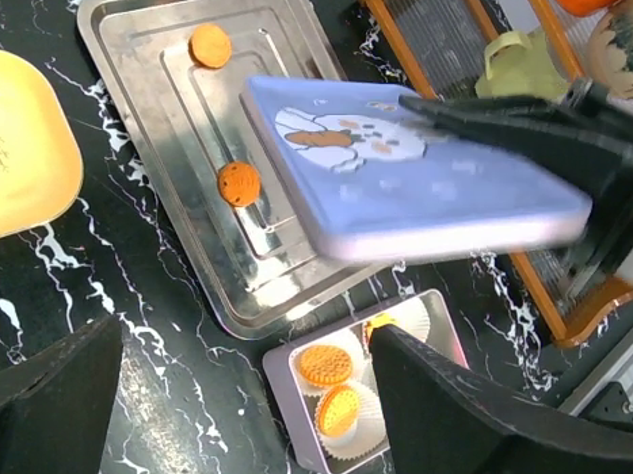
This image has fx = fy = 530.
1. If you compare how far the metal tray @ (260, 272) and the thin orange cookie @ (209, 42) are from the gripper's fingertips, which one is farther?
The thin orange cookie
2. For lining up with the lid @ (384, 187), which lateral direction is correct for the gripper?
Right
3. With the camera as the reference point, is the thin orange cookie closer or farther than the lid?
Farther
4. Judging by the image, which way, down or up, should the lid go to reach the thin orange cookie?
Up
